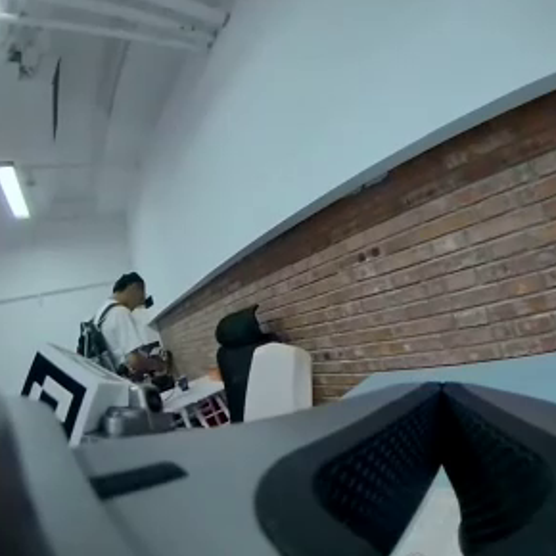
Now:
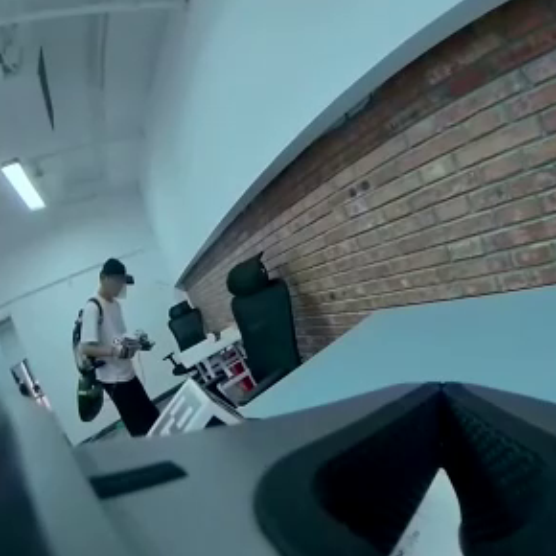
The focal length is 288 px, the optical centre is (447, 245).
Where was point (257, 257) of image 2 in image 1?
[252, 310]
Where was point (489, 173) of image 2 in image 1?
[497, 250]
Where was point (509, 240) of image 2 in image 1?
[512, 311]
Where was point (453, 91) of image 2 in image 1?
[467, 176]
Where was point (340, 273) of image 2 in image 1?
[339, 333]
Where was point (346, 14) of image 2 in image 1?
[377, 96]
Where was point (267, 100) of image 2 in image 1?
[286, 161]
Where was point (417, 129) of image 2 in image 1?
[431, 206]
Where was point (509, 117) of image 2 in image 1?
[516, 203]
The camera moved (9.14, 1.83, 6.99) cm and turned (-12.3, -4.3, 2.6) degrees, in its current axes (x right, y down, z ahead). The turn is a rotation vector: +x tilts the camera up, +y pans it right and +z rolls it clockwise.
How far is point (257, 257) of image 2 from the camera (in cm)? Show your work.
In image 1: (252, 310)
Lens distortion: too large to triangulate
Depth by eye ≈ 127.3 cm
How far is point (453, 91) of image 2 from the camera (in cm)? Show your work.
In image 1: (467, 176)
Lens distortion: too large to triangulate
Depth by eye ≈ 68.6 cm
